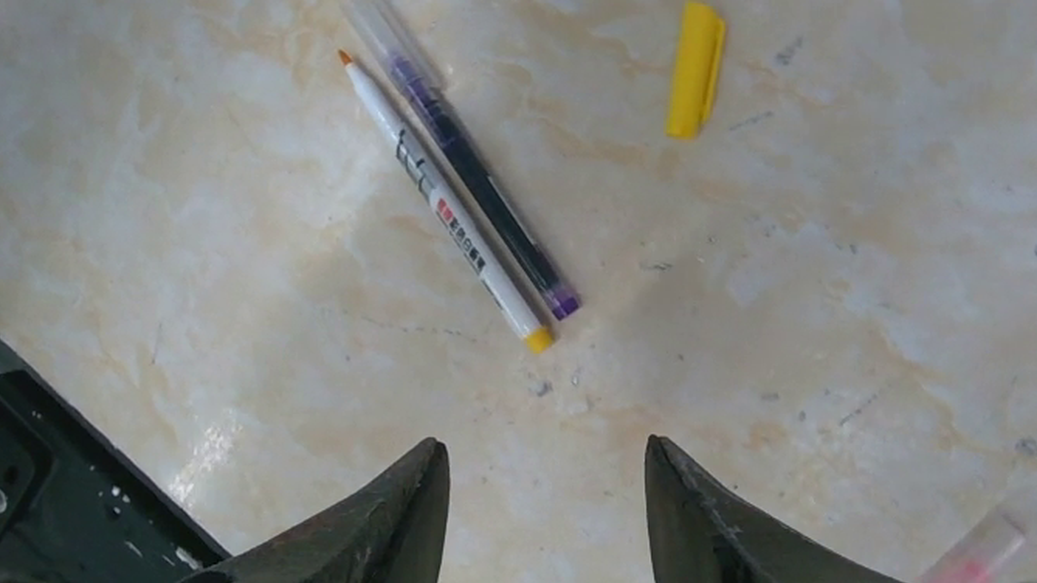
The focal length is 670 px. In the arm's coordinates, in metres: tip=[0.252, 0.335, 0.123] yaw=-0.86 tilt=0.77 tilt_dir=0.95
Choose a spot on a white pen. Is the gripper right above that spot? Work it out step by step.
White pen: at (534, 334)
Where the gripper would land: (616, 376)
Offset right in the image ≈ -0.029 m
Offset up in the image ≈ 0.017 m
Image right, in the arm's axes = (cos(yaw), sin(yaw)) = (cos(-0.86), sin(-0.86)) = (0.652, -0.758)
Image up, in the arm's axes = (-sin(yaw), cos(yaw)) = (0.758, 0.652)
Move = offset right * image right + offset up * image up = -0.029 * (0.652, -0.758) + 0.017 * (0.758, 0.652) = (-0.006, 0.033) m
Goal = tip + move = (0.252, 0.335) + (-0.006, 0.033) = (0.246, 0.368) m
Distance to move = sqrt((-0.006)^2 + 0.033^2) = 0.034 m
Lined up (within 0.02 m)? 0.034 >= 0.02, so no
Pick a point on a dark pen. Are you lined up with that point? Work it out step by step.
Dark pen: at (378, 27)
Where the gripper would land: (616, 376)
Offset right in the image ≈ -0.088 m
Offset up in the image ≈ 0.129 m
Image right, in the arm's axes = (cos(yaw), sin(yaw)) = (cos(-0.86), sin(-0.86)) = (0.652, -0.758)
Image up, in the arm's axes = (-sin(yaw), cos(yaw)) = (0.758, 0.652)
Move = offset right * image right + offset up * image up = -0.088 * (0.652, -0.758) + 0.129 * (0.758, 0.652) = (0.040, 0.151) m
Goal = tip + move = (0.252, 0.335) + (0.040, 0.151) = (0.292, 0.486) m
Distance to move = sqrt(0.040^2 + 0.151^2) = 0.156 m
Lined up (within 0.02 m)? 0.156 >= 0.02, so no
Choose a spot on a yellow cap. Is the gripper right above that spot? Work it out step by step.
Yellow cap: at (702, 27)
Where the gripper would land: (616, 376)
Offset right in the image ≈ 0.029 m
Offset up in the image ≈ 0.118 m
Image right, in the arm's axes = (cos(yaw), sin(yaw)) = (cos(-0.86), sin(-0.86)) = (0.652, -0.758)
Image up, in the arm's axes = (-sin(yaw), cos(yaw)) = (0.758, 0.652)
Move = offset right * image right + offset up * image up = 0.029 * (0.652, -0.758) + 0.118 * (0.758, 0.652) = (0.108, 0.055) m
Goal = tip + move = (0.252, 0.335) + (0.108, 0.055) = (0.360, 0.390) m
Distance to move = sqrt(0.108^2 + 0.055^2) = 0.121 m
Lined up (within 0.02 m)? 0.121 >= 0.02, so no
